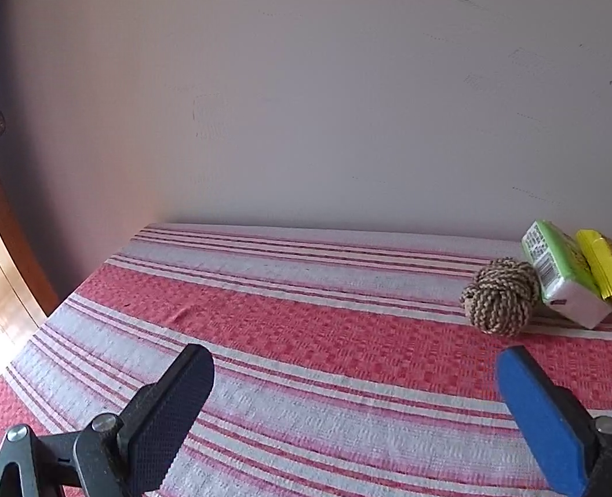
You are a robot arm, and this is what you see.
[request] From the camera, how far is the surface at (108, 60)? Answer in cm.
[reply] 31.6 cm
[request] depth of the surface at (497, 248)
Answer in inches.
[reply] 9.9 in
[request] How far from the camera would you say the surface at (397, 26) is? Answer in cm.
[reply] 20.7 cm
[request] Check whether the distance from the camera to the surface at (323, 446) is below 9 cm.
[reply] No
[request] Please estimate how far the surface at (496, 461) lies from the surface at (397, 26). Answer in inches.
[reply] 10.5 in
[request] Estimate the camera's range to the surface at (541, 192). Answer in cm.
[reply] 22.8 cm
